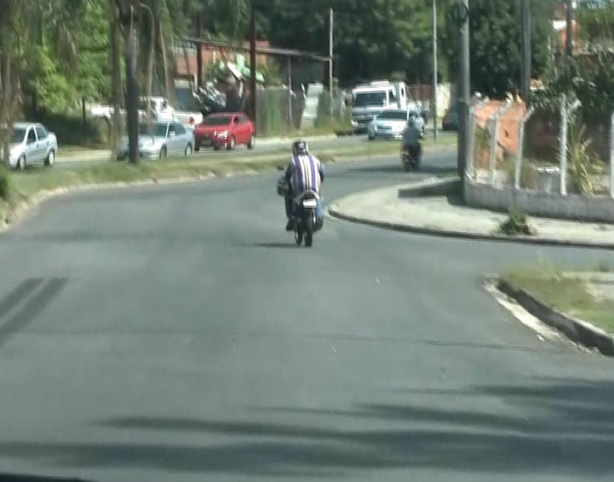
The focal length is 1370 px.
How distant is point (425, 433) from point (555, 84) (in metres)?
24.5

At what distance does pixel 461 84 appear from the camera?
3300cm

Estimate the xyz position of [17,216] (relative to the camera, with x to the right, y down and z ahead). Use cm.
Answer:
(-578, -49, 2749)

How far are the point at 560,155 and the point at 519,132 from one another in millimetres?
1141

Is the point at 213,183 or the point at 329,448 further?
the point at 213,183

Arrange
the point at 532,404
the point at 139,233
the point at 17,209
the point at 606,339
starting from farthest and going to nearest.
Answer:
1. the point at 17,209
2. the point at 139,233
3. the point at 606,339
4. the point at 532,404

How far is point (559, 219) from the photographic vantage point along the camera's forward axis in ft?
89.7

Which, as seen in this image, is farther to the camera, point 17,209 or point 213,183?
point 213,183

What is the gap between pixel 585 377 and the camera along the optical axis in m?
11.1

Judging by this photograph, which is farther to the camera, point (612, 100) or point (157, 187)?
point (157, 187)

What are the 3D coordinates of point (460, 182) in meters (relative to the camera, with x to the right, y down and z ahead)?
(3.80, -1.44, 34.04)

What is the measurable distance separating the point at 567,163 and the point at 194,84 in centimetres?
5007

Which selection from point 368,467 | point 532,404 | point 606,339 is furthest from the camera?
point 606,339

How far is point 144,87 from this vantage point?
38.4m

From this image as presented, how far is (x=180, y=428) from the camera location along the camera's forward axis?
8.70 metres

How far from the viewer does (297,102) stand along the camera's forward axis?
79.2m

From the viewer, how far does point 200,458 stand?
7.85 meters

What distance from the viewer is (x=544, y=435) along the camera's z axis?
8710 mm

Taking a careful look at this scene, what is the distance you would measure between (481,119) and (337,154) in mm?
17540

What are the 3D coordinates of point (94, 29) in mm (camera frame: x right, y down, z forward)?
(-9192, -9140, 59583)

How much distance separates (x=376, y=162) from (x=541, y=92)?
1788 cm

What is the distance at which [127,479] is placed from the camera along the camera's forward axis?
24.1 feet

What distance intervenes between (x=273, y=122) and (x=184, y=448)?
67.5 m
